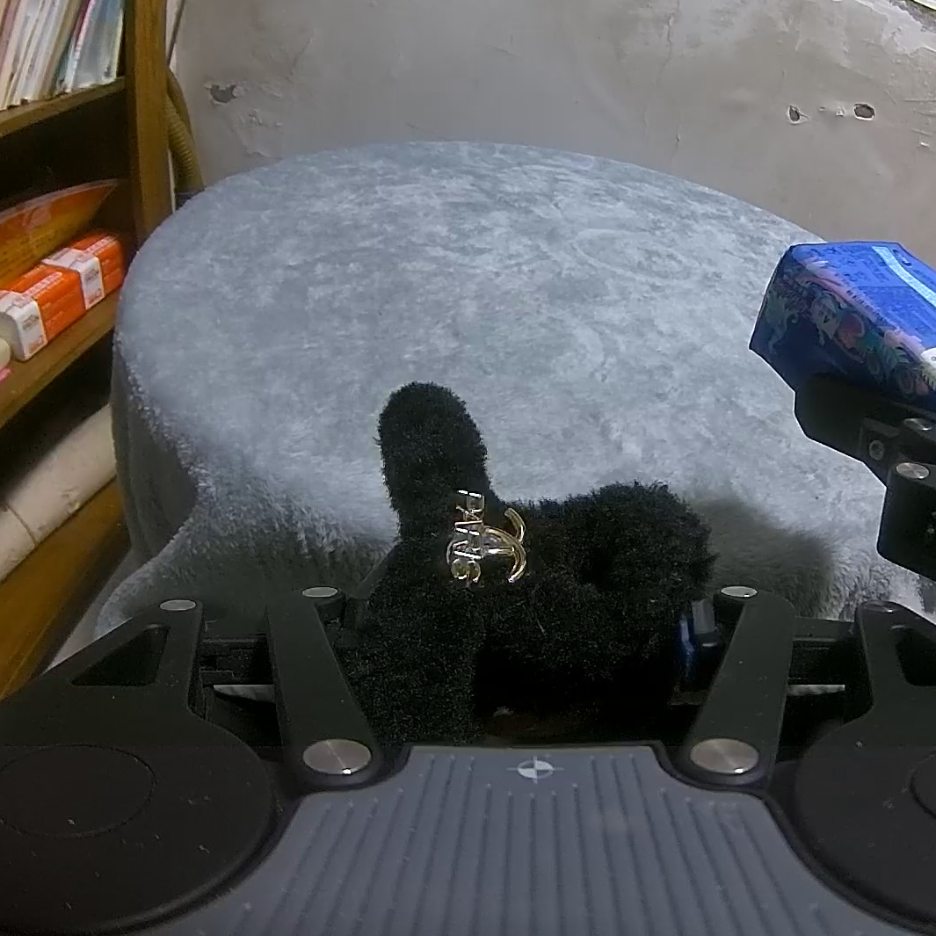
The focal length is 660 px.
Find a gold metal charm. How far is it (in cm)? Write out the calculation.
Pixel: (485, 537)
Endpoints: (451, 534), (524, 548)
Apparent size = sqrt((524 - 451)**2 + (548 - 534)**2) = 74 px
True size ~ 1.4 cm
Depth = focal length * true size / apparent size = 660 * 1.4 / 74 = 12.5 cm
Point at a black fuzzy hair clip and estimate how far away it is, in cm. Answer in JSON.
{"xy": [538, 603], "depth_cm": 10.6}
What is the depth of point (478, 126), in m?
1.01
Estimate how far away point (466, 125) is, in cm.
101.5
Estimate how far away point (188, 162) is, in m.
1.09
